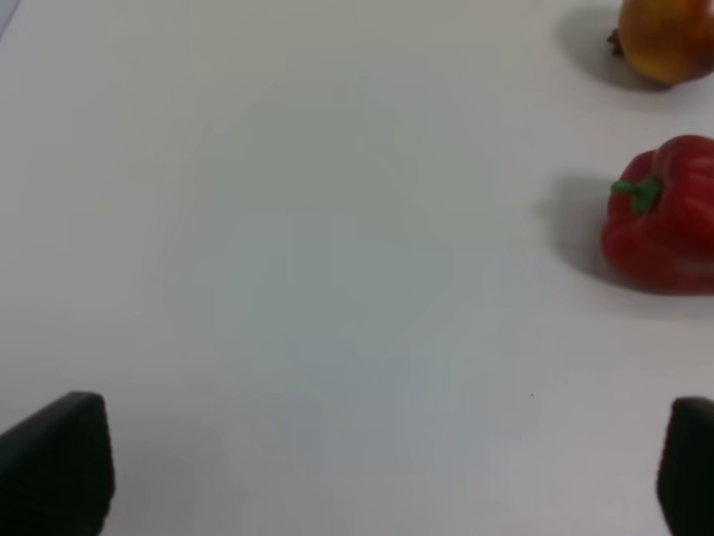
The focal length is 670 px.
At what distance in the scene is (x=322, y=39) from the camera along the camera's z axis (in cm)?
42.8

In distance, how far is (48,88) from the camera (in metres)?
0.396

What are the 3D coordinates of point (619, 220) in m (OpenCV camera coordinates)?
(0.127, -0.026, 0.337)

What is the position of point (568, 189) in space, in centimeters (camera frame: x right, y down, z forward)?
(11.6, -4.7, 38.4)

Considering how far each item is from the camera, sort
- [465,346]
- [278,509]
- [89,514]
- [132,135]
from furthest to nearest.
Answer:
1. [132,135]
2. [465,346]
3. [278,509]
4. [89,514]

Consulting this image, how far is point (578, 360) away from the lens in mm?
336

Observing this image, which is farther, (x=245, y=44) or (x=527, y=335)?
(x=245, y=44)

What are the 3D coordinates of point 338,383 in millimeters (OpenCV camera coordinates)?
(-12, 53, 323)

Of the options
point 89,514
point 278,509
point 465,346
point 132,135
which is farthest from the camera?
point 132,135

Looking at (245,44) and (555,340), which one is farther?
(245,44)

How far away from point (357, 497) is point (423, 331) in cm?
8.6

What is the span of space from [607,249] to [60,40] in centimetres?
34.1

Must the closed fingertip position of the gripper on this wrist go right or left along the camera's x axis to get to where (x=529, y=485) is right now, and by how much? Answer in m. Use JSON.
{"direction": "right", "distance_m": 0.071}

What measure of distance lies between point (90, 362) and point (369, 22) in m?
0.269

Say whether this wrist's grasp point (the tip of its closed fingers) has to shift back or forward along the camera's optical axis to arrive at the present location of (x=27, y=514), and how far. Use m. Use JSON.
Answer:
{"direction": "back", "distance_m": 0.027}

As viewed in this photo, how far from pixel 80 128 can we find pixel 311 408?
0.208 metres

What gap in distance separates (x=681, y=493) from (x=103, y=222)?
312 millimetres

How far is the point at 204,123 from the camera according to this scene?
15.37 inches

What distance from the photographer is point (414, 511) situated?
29.7cm

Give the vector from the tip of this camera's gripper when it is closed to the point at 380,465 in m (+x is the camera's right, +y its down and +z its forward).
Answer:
(0.005, 0.057, 0.182)

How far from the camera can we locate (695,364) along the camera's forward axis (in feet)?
1.117

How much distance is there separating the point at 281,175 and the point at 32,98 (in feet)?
0.497

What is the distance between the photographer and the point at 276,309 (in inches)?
13.33

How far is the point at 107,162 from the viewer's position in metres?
0.373

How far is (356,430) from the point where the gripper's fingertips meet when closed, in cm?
19.4

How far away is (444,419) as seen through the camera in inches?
12.50
